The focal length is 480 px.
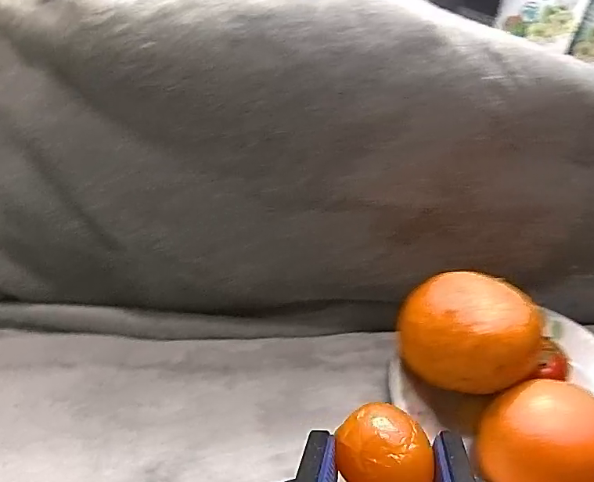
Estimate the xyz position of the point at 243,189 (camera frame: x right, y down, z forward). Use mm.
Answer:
(-26, -25, 234)

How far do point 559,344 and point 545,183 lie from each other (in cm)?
11.4

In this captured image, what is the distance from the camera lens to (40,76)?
192 millimetres

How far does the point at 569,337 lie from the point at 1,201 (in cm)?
35.9

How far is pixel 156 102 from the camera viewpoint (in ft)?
0.671

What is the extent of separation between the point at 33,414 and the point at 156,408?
0.069 m

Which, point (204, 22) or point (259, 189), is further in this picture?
point (259, 189)

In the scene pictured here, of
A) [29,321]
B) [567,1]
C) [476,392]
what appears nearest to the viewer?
[476,392]

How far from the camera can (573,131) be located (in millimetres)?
246

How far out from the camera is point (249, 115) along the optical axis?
0.700ft

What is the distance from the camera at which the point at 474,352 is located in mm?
197

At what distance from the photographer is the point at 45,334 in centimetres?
25.9

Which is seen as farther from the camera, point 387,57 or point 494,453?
point 387,57

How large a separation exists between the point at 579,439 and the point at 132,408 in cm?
21.6

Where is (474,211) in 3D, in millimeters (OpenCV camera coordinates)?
(99, -18, 259)

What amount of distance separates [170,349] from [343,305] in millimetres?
109

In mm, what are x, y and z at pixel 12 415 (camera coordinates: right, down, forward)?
(-153, 81, 208)

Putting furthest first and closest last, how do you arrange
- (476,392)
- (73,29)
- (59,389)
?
1. (59,389)
2. (476,392)
3. (73,29)

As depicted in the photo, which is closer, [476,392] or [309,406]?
[476,392]

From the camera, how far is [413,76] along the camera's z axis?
21.6 cm

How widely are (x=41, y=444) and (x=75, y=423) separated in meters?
0.022

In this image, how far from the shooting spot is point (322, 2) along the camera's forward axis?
20.6 cm

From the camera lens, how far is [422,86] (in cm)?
21.8
